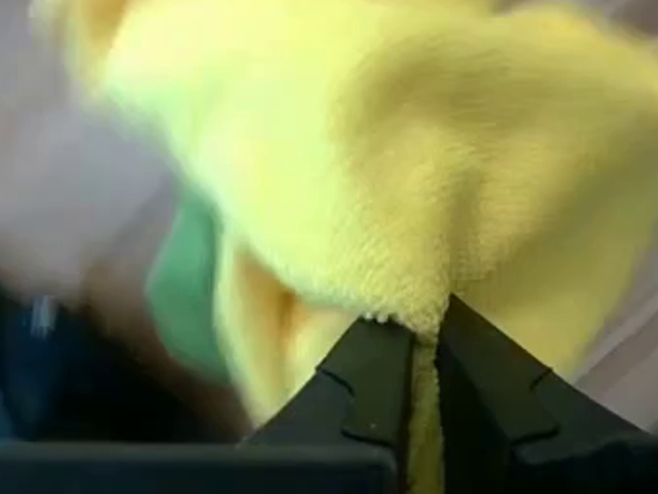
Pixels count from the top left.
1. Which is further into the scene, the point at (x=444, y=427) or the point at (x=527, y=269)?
the point at (x=527, y=269)
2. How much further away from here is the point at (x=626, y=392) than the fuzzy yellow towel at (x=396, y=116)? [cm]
approximately 17.0 cm
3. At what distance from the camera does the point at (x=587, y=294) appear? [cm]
approximately 13.3 cm
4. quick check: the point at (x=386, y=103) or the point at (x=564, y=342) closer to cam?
the point at (x=386, y=103)
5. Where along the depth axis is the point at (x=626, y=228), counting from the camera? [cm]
approximately 13.5 cm
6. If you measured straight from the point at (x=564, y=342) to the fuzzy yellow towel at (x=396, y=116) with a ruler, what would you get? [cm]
approximately 6.0 cm
